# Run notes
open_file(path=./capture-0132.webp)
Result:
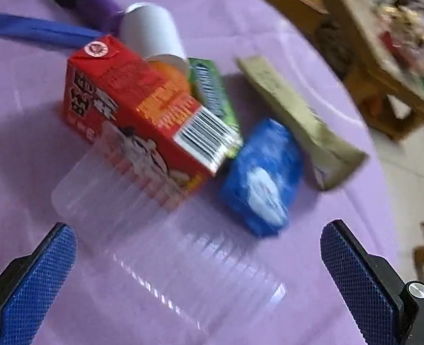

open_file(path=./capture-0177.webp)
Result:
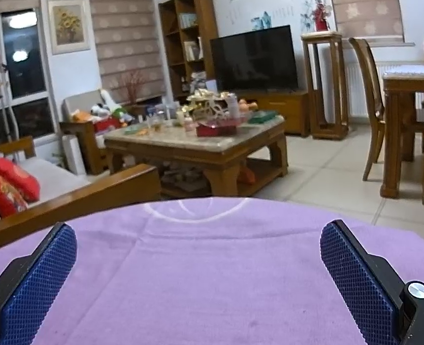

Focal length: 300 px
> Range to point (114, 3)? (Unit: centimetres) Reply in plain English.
The depth of point (114, 3) is 354.2cm.
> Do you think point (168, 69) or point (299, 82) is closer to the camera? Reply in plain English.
Between point (168, 69) and point (299, 82), the lens is nearest to point (299, 82).
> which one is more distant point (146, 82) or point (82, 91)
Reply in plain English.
Between point (146, 82) and point (82, 91), the more distant from the lens is point (146, 82).
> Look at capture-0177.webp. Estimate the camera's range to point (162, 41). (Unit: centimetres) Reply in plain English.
Relative to the camera, point (162, 41) sits at a depth of 421.9cm.
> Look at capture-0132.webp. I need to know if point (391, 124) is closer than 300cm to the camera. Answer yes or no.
Yes.
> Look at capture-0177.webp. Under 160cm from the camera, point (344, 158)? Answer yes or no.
No.
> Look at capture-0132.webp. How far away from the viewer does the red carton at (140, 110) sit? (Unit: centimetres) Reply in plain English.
Relative to the camera, the red carton at (140, 110) sits at a depth of 12.2cm.
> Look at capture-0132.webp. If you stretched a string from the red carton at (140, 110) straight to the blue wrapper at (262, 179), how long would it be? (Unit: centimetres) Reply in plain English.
The actual distance between the red carton at (140, 110) and the blue wrapper at (262, 179) is close to 8.5cm.
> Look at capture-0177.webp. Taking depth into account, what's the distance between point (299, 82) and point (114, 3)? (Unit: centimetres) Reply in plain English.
The Euclidean distance from point (299, 82) to point (114, 3) measures 268.4cm.
